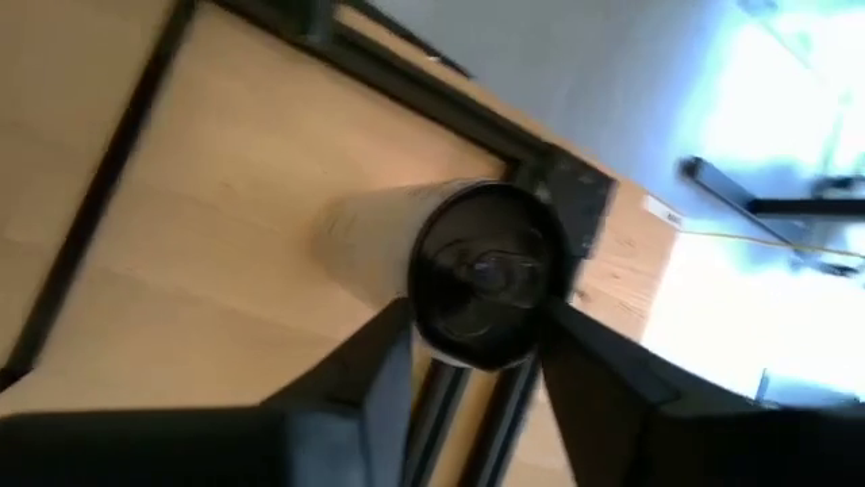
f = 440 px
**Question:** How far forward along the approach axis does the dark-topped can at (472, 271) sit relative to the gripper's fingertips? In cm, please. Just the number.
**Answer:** 1.3

